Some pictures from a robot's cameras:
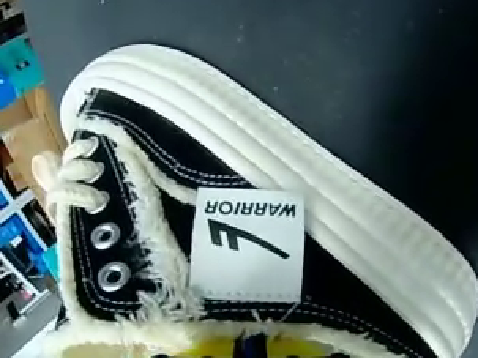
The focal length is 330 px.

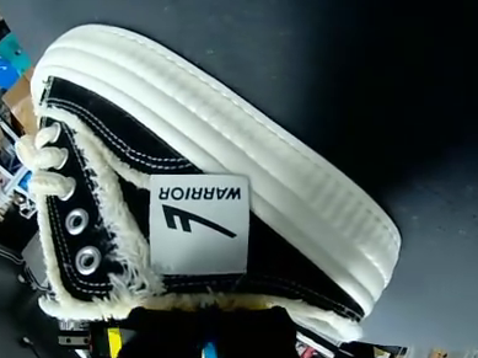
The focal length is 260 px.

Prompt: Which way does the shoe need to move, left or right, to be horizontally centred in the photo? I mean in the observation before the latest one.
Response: right

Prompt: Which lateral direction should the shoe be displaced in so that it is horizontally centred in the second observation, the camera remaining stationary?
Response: right

